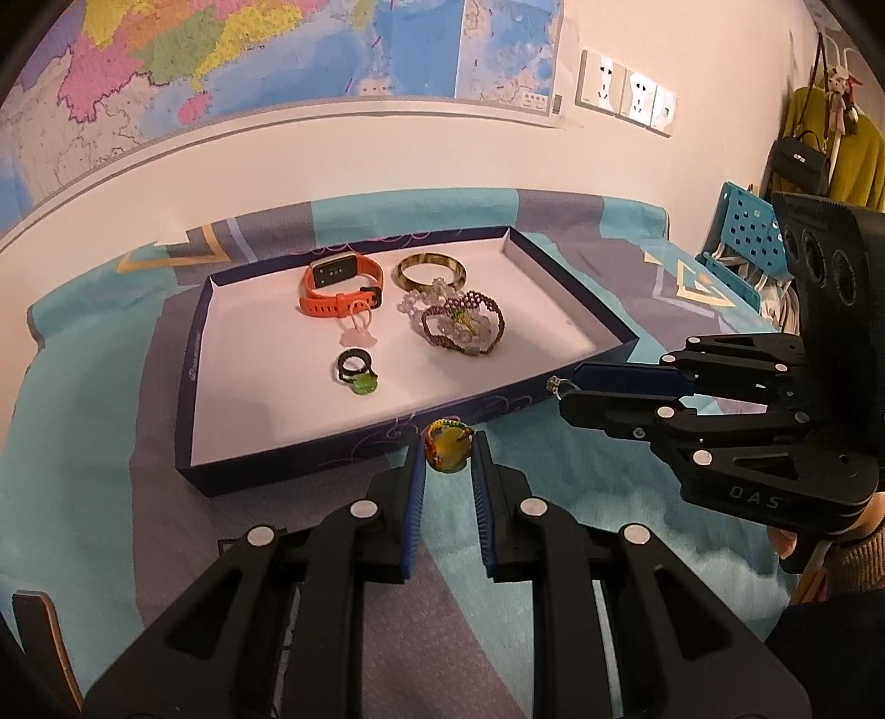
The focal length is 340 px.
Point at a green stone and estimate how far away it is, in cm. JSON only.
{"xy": [357, 371], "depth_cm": 20.8}
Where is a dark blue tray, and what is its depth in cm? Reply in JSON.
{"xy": [310, 465], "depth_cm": 15.5}
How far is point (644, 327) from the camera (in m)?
0.284
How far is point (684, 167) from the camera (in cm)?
48.3
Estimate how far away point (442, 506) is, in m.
0.159
